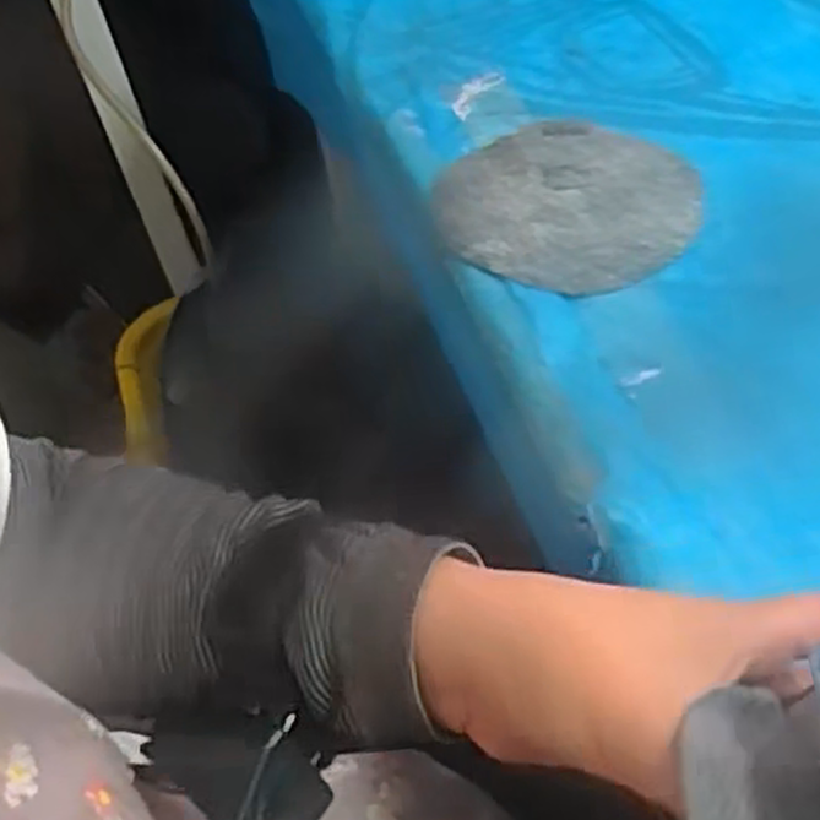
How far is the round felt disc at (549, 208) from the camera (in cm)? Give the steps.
Endpoints: (441, 173), (691, 245)
Physical span ≈ 14.9 cm
Apparent span = √((691 - 441)² + (245 - 173)²) = 260 px
Focal length ≈ 980 px
Distance = focal length · physical span / apparent span = 980 · 14.9 / 260 = 56.2 cm
